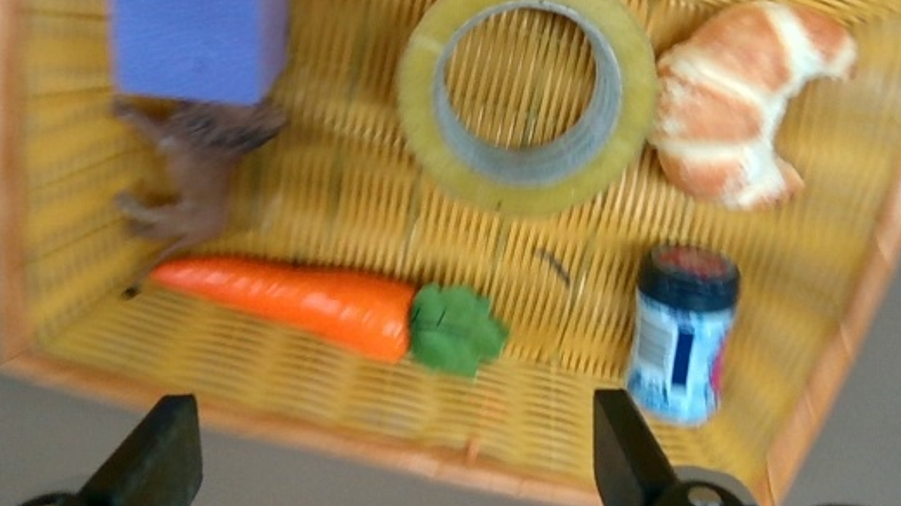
In this image, is the tape seen at (421, 92) less than 100 mm from the tips of the fingers? (Y/N)
N

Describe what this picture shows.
A gripper's camera looks down on a toy carrot, a roll of tape, a croissant-like item, a small dark-lidded container, a brown animal figure and a blue block in a woven tray.

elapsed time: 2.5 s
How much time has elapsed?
2.5 seconds

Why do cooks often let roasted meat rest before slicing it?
Resting helps the meat keep more of its juices when it is cut.

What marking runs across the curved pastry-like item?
It has pale, cream-coloured bands between its browned sections.

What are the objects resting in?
A yellowish woven basket

